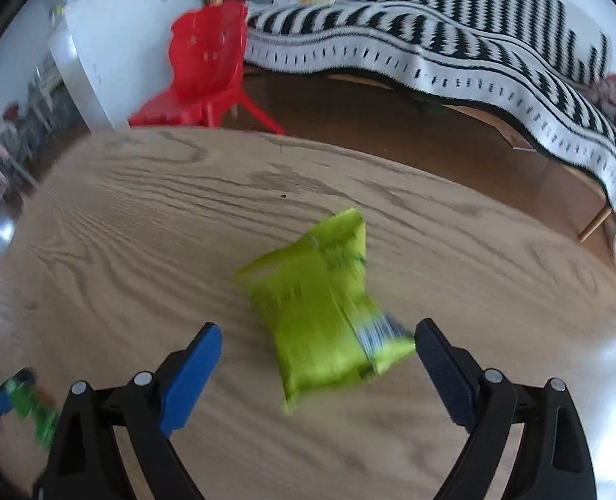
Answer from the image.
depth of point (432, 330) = 92 mm.
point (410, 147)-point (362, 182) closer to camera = Point (362, 182).
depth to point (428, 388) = 118 mm.
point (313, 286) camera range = 102 mm.
